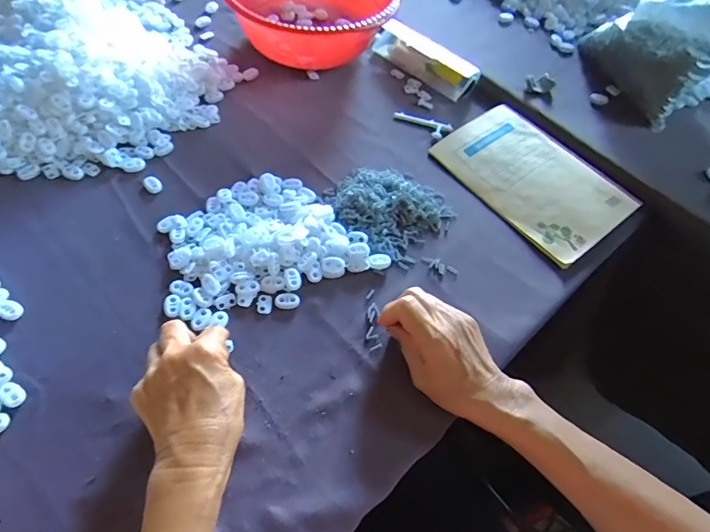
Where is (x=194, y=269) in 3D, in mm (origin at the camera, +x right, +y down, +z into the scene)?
(-156, 3, 425)

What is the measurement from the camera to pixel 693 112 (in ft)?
2.116

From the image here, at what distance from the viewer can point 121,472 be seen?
12.86 inches

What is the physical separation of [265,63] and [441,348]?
0.480 metres

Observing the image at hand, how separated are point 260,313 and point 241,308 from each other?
0.061 feet

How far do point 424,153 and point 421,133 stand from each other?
38mm

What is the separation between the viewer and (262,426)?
36.1 cm

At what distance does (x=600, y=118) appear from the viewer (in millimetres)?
625

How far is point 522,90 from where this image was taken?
0.618 metres

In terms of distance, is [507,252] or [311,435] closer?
[311,435]

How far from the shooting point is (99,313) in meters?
0.396

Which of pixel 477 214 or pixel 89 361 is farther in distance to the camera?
pixel 477 214

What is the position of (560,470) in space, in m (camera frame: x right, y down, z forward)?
(0.157, 0.157, 0.349)

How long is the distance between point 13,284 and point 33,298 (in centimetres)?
2.6

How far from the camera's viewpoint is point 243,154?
1.715 feet

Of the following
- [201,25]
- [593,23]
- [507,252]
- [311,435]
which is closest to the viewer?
[311,435]

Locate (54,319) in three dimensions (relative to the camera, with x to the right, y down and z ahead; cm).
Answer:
(-27.2, 4.9, 38.9)

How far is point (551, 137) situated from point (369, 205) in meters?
0.274

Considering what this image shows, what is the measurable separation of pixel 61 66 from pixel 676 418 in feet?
3.297

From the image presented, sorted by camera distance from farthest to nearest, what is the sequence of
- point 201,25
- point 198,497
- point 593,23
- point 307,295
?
point 593,23 → point 201,25 → point 307,295 → point 198,497

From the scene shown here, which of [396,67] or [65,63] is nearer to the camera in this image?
[65,63]

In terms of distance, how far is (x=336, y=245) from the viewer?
0.450m

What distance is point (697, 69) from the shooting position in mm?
580
